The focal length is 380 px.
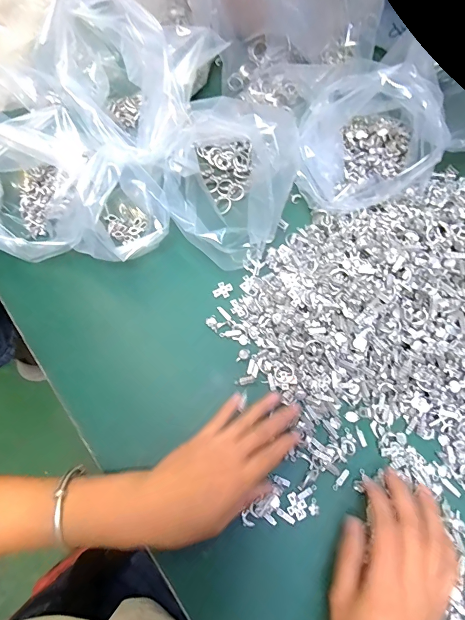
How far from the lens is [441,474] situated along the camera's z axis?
339 millimetres

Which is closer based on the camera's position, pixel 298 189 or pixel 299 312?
pixel 299 312

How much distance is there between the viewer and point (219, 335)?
385mm

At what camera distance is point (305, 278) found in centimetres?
37.8

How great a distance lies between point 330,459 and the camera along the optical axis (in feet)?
1.107

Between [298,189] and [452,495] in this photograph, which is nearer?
[452,495]

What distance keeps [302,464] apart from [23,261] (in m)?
0.351

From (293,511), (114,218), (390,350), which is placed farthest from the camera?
(114,218)

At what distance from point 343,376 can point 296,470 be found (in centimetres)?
9.8

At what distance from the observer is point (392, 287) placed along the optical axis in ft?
1.163

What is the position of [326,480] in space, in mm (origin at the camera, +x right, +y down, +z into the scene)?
(84, 153, 337)

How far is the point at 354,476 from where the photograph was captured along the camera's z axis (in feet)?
1.098

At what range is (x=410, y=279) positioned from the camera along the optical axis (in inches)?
13.77

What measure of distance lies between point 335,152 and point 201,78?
0.721ft

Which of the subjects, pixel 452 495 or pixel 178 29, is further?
pixel 178 29

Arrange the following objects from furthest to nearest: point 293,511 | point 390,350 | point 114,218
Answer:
point 114,218 > point 390,350 > point 293,511

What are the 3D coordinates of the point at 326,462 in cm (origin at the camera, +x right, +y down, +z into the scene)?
(8.4, 13.6, 33.5)

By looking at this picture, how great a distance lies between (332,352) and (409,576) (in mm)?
179

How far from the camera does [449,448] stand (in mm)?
343

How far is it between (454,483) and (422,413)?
0.064 metres

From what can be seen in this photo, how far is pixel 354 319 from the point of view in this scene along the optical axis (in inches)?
14.01

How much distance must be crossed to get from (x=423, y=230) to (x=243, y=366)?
8.58 inches

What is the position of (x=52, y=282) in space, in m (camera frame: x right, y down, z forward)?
(-0.194, -0.030, 0.406)
